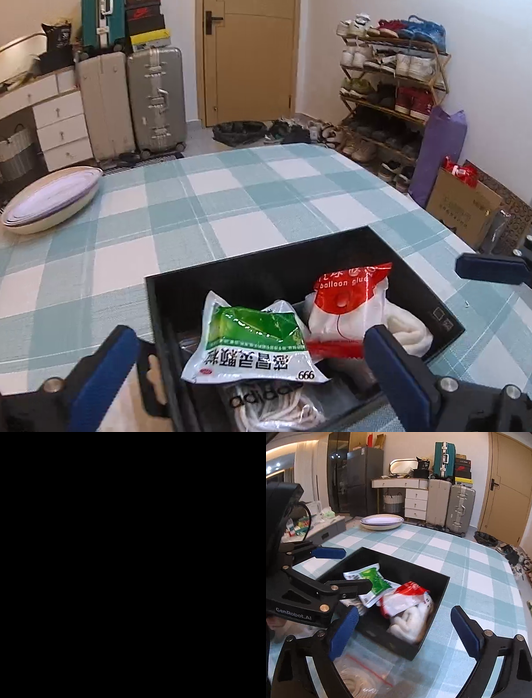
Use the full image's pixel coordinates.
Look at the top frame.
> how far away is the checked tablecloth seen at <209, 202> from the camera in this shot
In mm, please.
374 millimeters.
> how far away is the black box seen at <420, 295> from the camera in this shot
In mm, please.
164 millimeters.
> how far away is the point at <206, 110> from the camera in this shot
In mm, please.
2164 millimeters.
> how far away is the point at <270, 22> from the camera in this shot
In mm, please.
1923 millimeters.
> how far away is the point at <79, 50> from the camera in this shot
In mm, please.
1130 millimeters.
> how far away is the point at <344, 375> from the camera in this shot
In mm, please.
171 millimeters.
